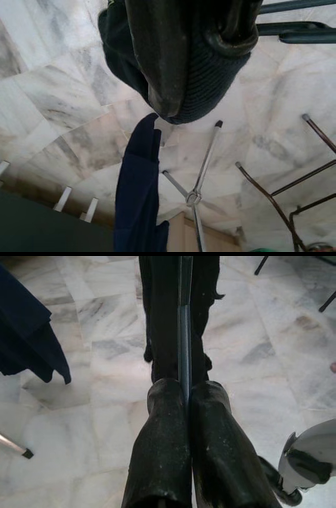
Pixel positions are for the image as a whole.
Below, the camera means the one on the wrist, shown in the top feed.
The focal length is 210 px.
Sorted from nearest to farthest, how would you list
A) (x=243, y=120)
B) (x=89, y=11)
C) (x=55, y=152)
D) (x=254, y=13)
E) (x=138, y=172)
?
1. (x=254, y=13)
2. (x=138, y=172)
3. (x=89, y=11)
4. (x=243, y=120)
5. (x=55, y=152)

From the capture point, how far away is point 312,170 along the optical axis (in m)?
1.14

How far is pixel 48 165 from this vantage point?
1228 mm

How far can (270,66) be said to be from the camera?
815 mm

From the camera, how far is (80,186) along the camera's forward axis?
1.34m

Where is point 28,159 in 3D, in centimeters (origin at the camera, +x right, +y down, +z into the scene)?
(-81.0, 17.1, 120.3)

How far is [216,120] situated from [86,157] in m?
0.74

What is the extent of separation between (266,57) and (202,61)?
2.785 ft

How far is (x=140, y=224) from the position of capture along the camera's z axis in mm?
480

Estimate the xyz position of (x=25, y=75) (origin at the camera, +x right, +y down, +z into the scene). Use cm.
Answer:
(-60.7, -23.1, 88.0)

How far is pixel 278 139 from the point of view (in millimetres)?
1006

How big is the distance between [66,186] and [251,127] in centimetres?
116.8

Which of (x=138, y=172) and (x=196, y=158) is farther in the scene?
(x=196, y=158)

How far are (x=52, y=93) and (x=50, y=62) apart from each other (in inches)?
5.72

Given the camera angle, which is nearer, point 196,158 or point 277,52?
point 277,52

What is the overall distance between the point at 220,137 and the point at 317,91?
44.4 cm

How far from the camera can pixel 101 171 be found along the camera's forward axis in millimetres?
1239

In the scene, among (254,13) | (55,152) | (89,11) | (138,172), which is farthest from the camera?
(55,152)

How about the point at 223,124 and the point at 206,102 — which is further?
the point at 223,124

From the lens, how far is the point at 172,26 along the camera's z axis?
7.3cm

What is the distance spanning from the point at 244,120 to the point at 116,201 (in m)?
0.71

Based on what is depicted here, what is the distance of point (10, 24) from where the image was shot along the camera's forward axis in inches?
29.89

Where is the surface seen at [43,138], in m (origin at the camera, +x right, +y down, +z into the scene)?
(-0.661, 0.045, 1.098)
